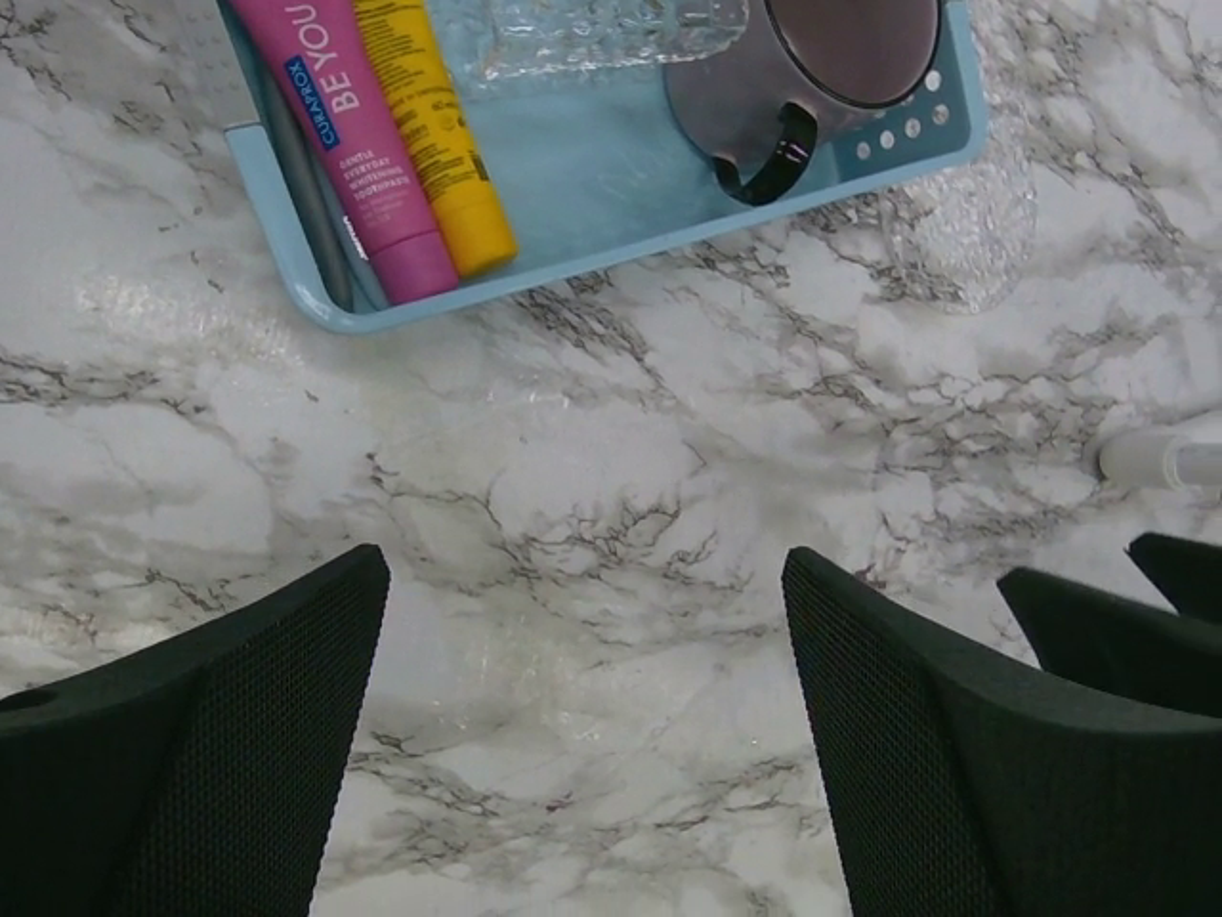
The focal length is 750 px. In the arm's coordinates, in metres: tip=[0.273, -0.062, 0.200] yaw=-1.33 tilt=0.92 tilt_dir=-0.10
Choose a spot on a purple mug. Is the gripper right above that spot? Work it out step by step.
Purple mug: pixel (821, 79)
Spot straight below the gripper: (429, 502)
Gap right in the image ≈ 0.131 m
Gap up in the image ≈ 0.161 m
Image right, in the arm's axes = (cos(yaw), sin(yaw)) = (cos(-1.33), sin(-1.33)) = (0.238, -0.971)
Image up, in the arm's axes = (-sin(yaw), cos(yaw)) = (0.971, 0.238)
Move = gap right × image right + gap up × image up = 0.131 × (0.238, -0.971) + 0.161 × (0.971, 0.238) = (0.188, -0.089) m
Target = tip + move = (0.273, -0.062) + (0.188, -0.089) = (0.461, -0.151) m
Distance to move = √(0.188² + (-0.089)²) = 0.208 m
Lined up (within 0.02 m)? 0.208 ≥ 0.02, so no
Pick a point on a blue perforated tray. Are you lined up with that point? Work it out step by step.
Blue perforated tray: pixel (629, 249)
Spot straight below the gripper: (429, 502)
Gap right in the image ≈ 0.056 m
Gap up in the image ≈ 0.092 m
Image right, in the arm's axes = (cos(yaw), sin(yaw)) = (cos(-1.33), sin(-1.33)) = (0.238, -0.971)
Image up, in the arm's axes = (-sin(yaw), cos(yaw)) = (0.971, 0.238)
Move = gap right × image right + gap up × image up = 0.056 × (0.238, -0.971) + 0.092 × (0.971, 0.238) = (0.103, -0.032) m
Target = tip + move = (0.273, -0.062) + (0.103, -0.032) = (0.376, -0.094) m
Distance to move = √(0.103² + (-0.032)²) = 0.108 m
Lined up (within 0.02 m)? 0.108 ≥ 0.02, so no
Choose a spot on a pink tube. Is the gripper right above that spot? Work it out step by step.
Pink tube: pixel (346, 134)
Spot straight below the gripper: (429, 502)
Gap right in the image ≈ -0.035 m
Gap up in the image ≈ 0.135 m
Image right, in the arm's axes = (cos(yaw), sin(yaw)) = (cos(-1.33), sin(-1.33)) = (0.238, -0.971)
Image up, in the arm's axes = (-sin(yaw), cos(yaw)) = (0.971, 0.238)
Move = gap right × image right + gap up × image up = -0.035 × (0.238, -0.971) + 0.135 × (0.971, 0.238) = (0.123, 0.066) m
Target = tip + move = (0.273, -0.062) + (0.123, 0.066) = (0.396, 0.004) m
Distance to move = √(0.123² + 0.066²) = 0.140 m
Lined up (within 0.02 m)? 0.140 ≥ 0.02, so no
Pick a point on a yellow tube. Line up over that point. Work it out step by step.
Yellow tube: pixel (443, 134)
Spot straight below the gripper: (429, 502)
Gap right in the image ≈ 0.001 m
Gap up in the image ≈ 0.144 m
Image right, in the arm's axes = (cos(yaw), sin(yaw)) = (cos(-1.33), sin(-1.33)) = (0.238, -0.971)
Image up, in the arm's axes = (-sin(yaw), cos(yaw)) = (0.971, 0.238)
Move = gap right × image right + gap up × image up = 0.001 × (0.238, -0.971) + 0.144 × (0.971, 0.238) = (0.140, 0.033) m
Target = tip + move = (0.273, -0.062) + (0.140, 0.033) = (0.413, -0.029) m
Distance to move = √(0.140² + 0.033²) = 0.144 m
Lined up to begin with (within 0.02 m)? 0.144 ≥ 0.02, so no
